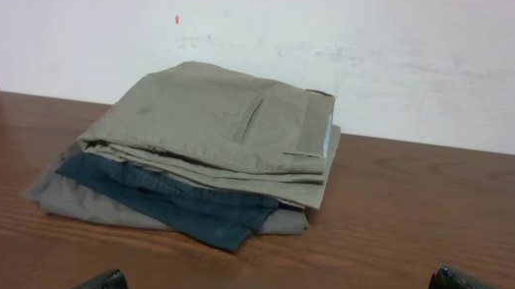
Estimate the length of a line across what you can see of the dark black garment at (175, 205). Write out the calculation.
Physical size ≈ 20.6 cm
Edges: (78, 182), (261, 226)
Size in pixels = √((261 − 78)² + (226 − 182)²) = 188 px
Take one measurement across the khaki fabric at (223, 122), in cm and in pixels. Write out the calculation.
Physical size ≈ 26.2 cm
Edges: (115, 104), (323, 140)
Size in pixels = √((323 − 115)² + (140 − 104)²) = 211 px
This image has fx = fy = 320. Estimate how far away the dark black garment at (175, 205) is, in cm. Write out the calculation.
Distance = focal length × physical size ÷ size in pixels = 320 × 20.6 ÷ 188 = 35.1 cm
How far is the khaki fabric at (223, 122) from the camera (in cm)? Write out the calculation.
Distance = focal length × physical size ÷ size in pixels = 320 × 26.2 ÷ 211 = 39.7 cm
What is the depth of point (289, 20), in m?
0.52
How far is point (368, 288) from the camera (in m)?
0.31
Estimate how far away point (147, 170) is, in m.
0.35
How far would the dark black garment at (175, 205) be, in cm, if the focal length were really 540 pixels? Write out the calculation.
Distance = focal length × physical size ÷ size in pixels = 540 × 20.6 ÷ 188 = 59.2 cm
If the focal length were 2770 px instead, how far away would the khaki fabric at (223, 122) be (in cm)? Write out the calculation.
Distance = focal length × physical size ÷ size in pixels = 2770 × 26.2 ÷ 211 = 344.0 cm
